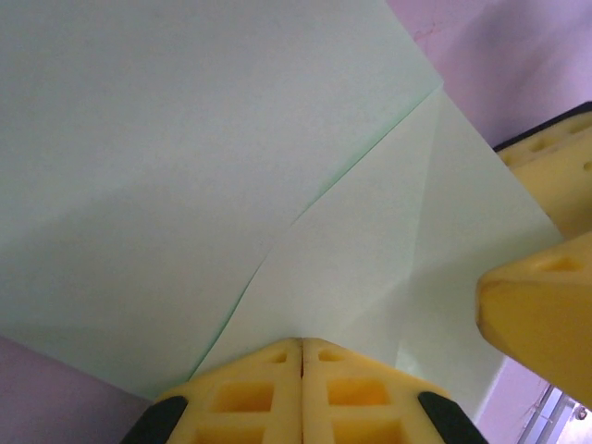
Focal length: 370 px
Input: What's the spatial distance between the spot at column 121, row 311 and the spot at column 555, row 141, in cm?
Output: That's roughly 13 centimeters.
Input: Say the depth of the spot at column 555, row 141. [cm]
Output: It's 11 centimeters away.
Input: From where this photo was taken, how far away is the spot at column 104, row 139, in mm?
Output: Estimated at 61 millimeters.
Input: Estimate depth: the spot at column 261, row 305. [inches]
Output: 3 inches, roughly.
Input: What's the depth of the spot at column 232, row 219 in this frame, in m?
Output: Estimated at 0.08 meters.
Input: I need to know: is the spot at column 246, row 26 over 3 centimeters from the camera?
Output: Yes.
